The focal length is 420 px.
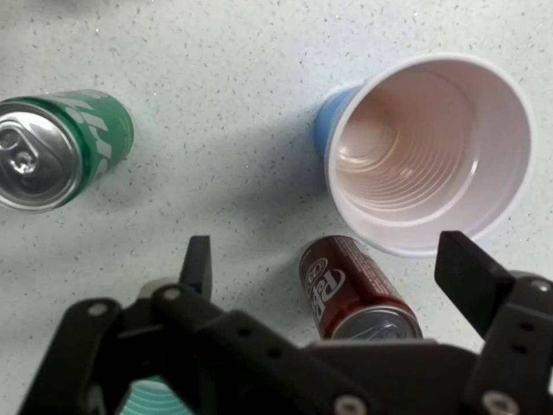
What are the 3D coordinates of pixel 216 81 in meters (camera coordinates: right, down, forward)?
(-0.043, -0.089, 0.295)

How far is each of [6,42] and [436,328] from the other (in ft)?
1.314

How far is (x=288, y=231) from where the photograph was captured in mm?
334

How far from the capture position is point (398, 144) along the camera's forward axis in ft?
0.960

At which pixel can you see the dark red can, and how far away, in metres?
(348,276), 0.269 metres

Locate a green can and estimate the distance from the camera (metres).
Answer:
[100,129], 0.224 metres

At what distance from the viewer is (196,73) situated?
29.2cm

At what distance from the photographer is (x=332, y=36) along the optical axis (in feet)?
0.963

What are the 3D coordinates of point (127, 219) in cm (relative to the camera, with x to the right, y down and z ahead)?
(-11.6, 1.0, 31.8)

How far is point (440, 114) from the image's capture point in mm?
238

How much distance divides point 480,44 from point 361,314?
20.7 centimetres

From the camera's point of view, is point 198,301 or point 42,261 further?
point 42,261

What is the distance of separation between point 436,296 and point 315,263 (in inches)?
4.93

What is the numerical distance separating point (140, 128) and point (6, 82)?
0.095 meters

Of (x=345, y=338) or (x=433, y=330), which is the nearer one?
(x=345, y=338)

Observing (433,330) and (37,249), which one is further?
(433,330)

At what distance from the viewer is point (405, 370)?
0.090 meters

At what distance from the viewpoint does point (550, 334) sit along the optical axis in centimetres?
9.3

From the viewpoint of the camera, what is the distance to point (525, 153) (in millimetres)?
192

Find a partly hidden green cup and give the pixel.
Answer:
(154, 399)
